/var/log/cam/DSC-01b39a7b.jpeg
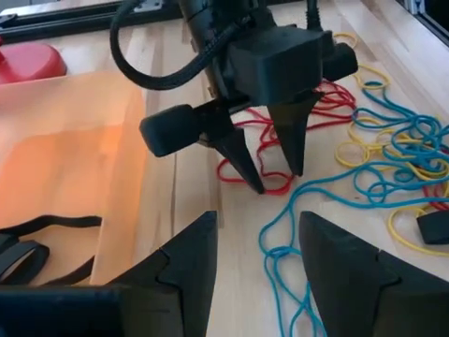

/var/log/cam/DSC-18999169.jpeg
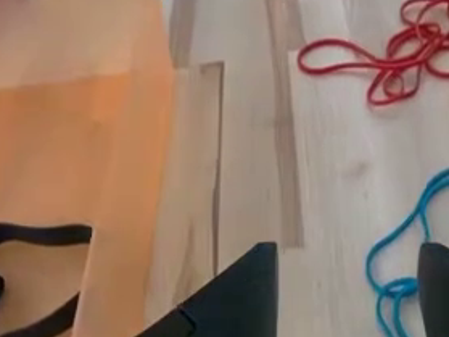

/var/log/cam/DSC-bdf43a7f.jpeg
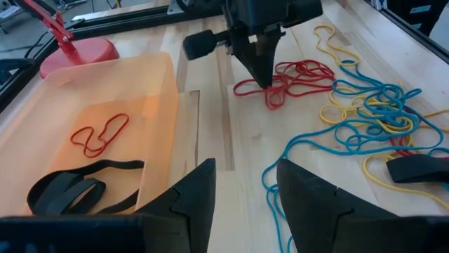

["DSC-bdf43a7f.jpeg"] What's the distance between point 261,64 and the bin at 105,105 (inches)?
around 10.0 inches
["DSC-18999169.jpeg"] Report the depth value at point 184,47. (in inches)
around 14.9 inches
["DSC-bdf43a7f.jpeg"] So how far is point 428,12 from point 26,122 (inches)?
around 33.6 inches
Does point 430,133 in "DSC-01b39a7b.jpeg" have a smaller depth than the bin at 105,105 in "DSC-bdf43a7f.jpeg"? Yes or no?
yes
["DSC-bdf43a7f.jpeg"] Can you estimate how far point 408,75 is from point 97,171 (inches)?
around 17.1 inches
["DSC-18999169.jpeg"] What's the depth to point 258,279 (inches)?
around 3.4 inches
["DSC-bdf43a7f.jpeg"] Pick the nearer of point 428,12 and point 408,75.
point 408,75
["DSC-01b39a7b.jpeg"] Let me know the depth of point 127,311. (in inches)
around 1.4 inches
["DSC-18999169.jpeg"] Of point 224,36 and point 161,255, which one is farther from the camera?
point 224,36
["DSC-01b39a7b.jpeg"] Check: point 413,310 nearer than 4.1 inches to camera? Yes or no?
yes
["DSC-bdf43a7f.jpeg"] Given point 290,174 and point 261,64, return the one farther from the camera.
point 261,64
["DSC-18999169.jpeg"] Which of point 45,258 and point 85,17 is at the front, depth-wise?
point 45,258
